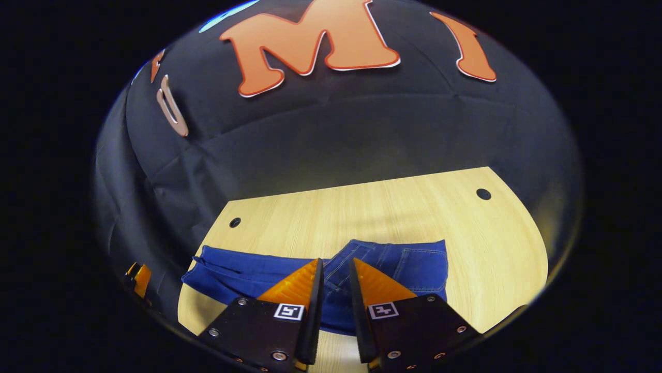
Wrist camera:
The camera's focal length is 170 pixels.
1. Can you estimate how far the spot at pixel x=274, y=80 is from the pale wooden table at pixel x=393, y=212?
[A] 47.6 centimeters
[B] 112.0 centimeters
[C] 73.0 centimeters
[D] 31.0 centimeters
[A]
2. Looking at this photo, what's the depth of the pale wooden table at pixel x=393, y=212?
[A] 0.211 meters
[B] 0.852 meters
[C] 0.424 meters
[C]
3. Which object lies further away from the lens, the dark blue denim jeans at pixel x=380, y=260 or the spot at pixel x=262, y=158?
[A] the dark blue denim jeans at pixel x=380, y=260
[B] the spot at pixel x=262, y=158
[B]
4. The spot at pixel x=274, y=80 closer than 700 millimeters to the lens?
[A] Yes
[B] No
[A]
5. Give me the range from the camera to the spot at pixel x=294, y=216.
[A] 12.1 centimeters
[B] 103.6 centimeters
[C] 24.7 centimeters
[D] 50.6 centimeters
[D]
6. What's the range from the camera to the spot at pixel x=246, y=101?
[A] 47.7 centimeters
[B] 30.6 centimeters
[B]
